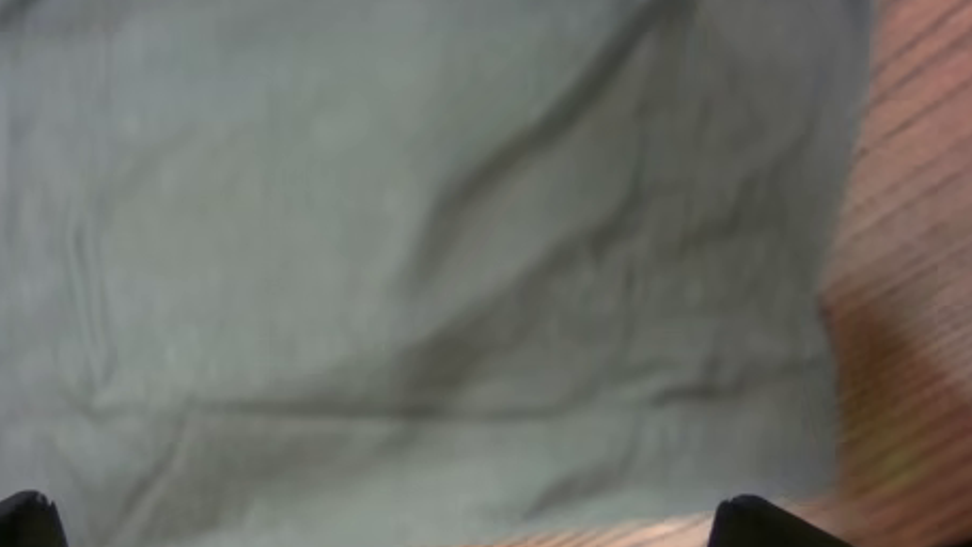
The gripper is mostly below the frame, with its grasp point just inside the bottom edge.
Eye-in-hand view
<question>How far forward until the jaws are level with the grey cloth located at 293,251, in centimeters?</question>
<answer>15.9 cm.</answer>
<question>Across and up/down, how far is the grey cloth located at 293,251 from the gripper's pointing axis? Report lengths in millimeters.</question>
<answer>34 mm to the left, 24 mm down.</answer>
